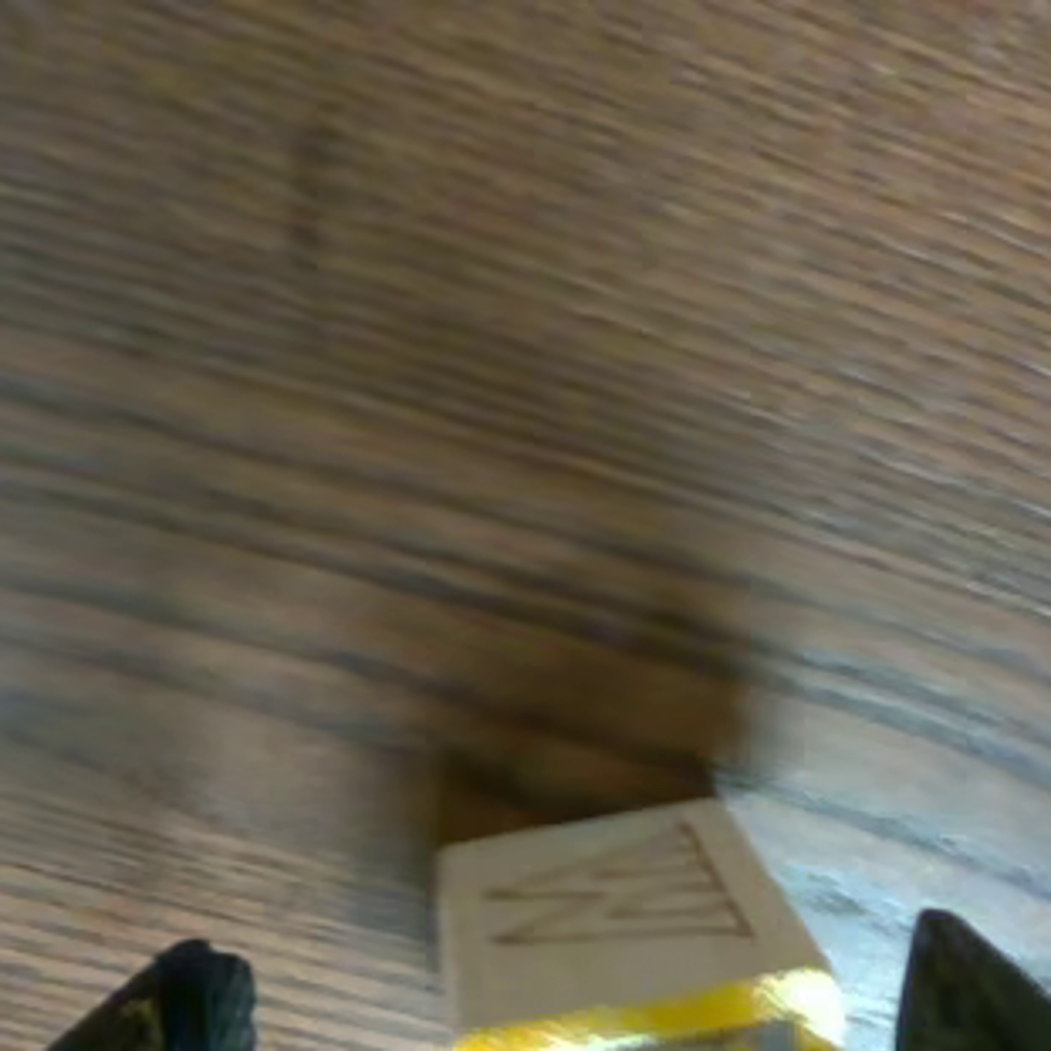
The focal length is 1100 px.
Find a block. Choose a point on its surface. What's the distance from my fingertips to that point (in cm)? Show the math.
Where the fingertips would meet: pixel (524, 998), depth ≈ 9.5 cm
Block: pixel (643, 998), depth ≈ 8.4 cm
Ahead = object depth - fingertip depth = 8.4 - 9.5 = -1.1 cm
Right of the fingertips ≈ 0.9 cm
Down from the fingertips ≈ -0.4 cm
Total distance = √(ahead² + right² + down²) = √((-1.1)² + 0.9² + (-0.4)²) = 1.5 cm
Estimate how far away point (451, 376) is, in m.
0.100
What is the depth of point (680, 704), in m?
0.110
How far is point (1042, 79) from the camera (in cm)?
9.9
